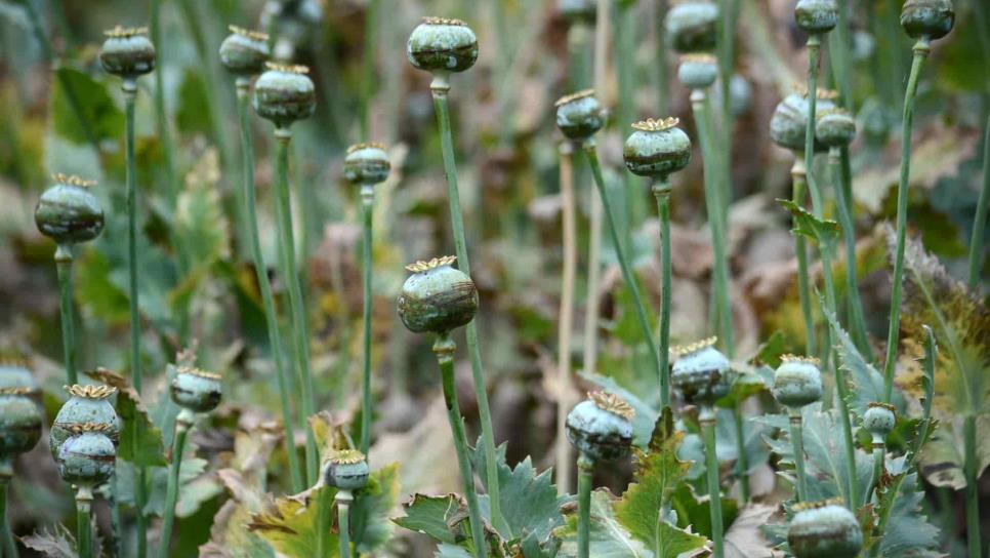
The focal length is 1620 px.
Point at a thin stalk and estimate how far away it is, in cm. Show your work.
Pixel: (463, 267)
Edges: (436, 73), (500, 525)
Size in the image = sqrt((500 - 436)^2 + (525 - 73)^2) = 457 px
True size: about 25.0 cm
Distance from the camera = focal length * true size / size in the image = 1620 * 25.0 / 457 = 88.6 cm
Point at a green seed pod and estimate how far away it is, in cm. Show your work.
Pixel: (437, 296)
Edges: (399, 311), (473, 283)
Size in the image = sqrt((473 - 399)^2 + (311 - 283)^2) = 79 px
True size: about 4.0 cm
Distance from the camera = focal length * true size / size in the image = 1620 * 4.0 / 79 = 82.0 cm
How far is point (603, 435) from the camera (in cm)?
80.4
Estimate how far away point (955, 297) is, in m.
0.989
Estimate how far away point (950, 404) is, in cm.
100.0
